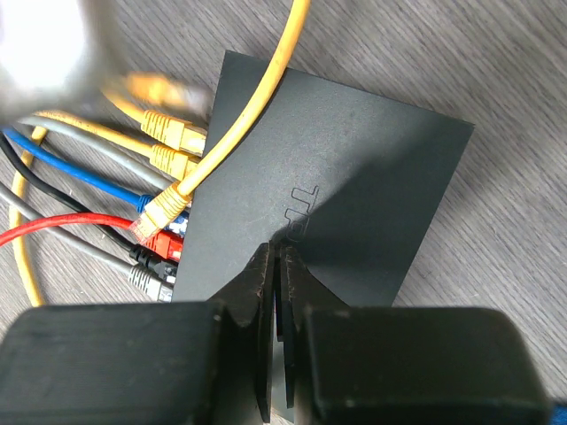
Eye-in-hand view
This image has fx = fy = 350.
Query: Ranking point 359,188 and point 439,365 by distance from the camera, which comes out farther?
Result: point 359,188
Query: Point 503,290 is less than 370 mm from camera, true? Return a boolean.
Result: true
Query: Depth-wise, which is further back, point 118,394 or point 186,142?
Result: point 186,142
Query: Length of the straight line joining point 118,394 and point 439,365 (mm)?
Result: 28
